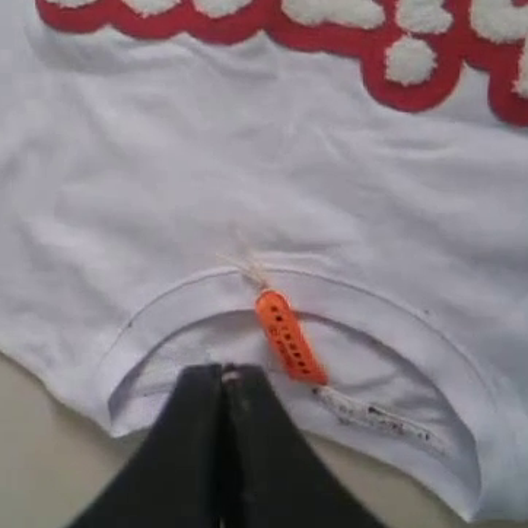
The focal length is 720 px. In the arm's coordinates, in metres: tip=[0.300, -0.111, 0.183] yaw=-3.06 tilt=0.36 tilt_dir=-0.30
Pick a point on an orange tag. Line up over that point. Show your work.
Orange tag: at (290, 336)
Going straight down, the gripper lands at: (380, 202)
Offset right in the image ~ -0.034 m
Offset up in the image ~ -0.058 m
Image right, in the arm's axes = (cos(yaw), sin(yaw)) = (cos(-3.06), sin(-3.06)) = (-0.997, -0.082)
Image up, in the arm's axes = (-sin(yaw), cos(yaw)) = (0.082, -0.997)
Move = offset right * image right + offset up * image up = -0.034 * (-0.997, -0.082) + (-0.058) * (0.082, -0.997) = (0.029, 0.061) m
Goal = tip + move = (0.300, -0.111) + (0.029, 0.061) = (0.329, -0.050) m
Length of the move = sqrt(0.029**2 + 0.061**2) = 0.068 m
Lined up before the move (within 0.02 m)? 0.068 >= 0.02, so no
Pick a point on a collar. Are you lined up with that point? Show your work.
Collar: at (149, 327)
Going straight down, the gripper lands at: (380, 202)
Offset right in the image ~ -0.108 m
Offset up in the image ~ -0.069 m
Image right, in the arm's axes = (cos(yaw), sin(yaw)) = (cos(-3.06), sin(-3.06)) = (-0.997, -0.082)
Image up, in the arm's axes = (-sin(yaw), cos(yaw)) = (0.082, -0.997)
Move = offset right * image right + offset up * image up = -0.108 * (-0.997, -0.082) + (-0.069) * (0.082, -0.997) = (0.102, 0.078) m
Goal = tip + move = (0.300, -0.111) + (0.102, 0.078) = (0.402, -0.033) m
Length of the move = sqrt(0.102**2 + 0.078**2) = 0.128 m
Lined up (within 0.02 m)? 0.128 >= 0.02, so no
